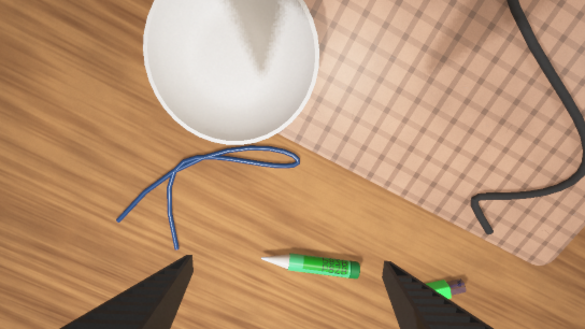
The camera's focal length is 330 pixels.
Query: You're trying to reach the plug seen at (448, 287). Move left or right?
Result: My answer: right.
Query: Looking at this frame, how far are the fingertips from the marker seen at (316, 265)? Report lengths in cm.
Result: I'd put it at 15.9 cm.
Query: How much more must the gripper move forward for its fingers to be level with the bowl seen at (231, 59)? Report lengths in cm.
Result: 13.9 cm forward.
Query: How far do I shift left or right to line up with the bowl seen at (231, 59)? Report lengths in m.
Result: Close to 0.047 m left.
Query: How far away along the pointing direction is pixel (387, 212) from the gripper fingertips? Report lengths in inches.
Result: Approx. 5.8 in.
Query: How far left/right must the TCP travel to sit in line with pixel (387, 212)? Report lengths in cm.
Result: It's 9.2 cm right.
